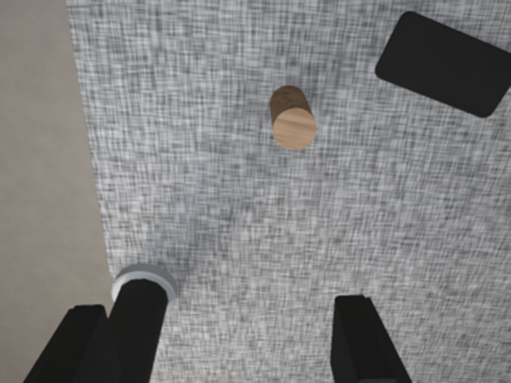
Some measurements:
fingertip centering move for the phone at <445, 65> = Right by 21.8 cm, then up by 0.8 cm.
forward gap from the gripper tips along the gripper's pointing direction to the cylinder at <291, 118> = 28.8 cm.
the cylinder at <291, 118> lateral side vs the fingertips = Right.
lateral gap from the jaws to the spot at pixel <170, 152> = Left by 8.4 cm.
